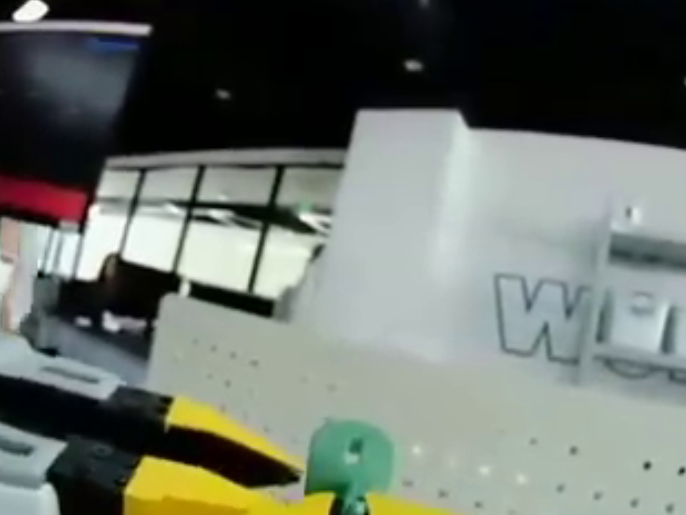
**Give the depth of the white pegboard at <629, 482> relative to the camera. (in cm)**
22.8 centimeters

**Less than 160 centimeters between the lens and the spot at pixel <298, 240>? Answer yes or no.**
no

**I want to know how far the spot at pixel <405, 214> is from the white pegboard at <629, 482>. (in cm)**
260.2 centimeters

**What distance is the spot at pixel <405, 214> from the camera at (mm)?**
2792 millimeters

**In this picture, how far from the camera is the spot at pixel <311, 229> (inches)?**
151.9 inches

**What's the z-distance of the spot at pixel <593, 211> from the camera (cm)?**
248.0 centimeters

